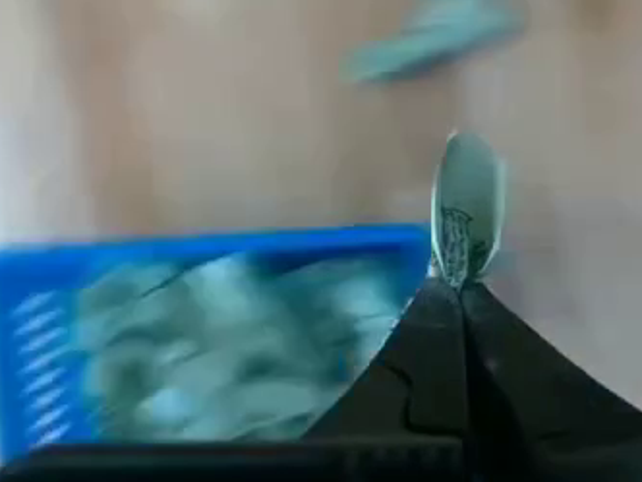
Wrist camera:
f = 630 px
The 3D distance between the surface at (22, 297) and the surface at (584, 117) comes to 0.224 m.
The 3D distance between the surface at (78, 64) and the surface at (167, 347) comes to 0.120 m.
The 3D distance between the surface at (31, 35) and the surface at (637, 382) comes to 0.275 m.
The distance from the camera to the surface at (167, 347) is 0.243 m.
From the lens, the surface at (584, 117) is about 0.213 m away.
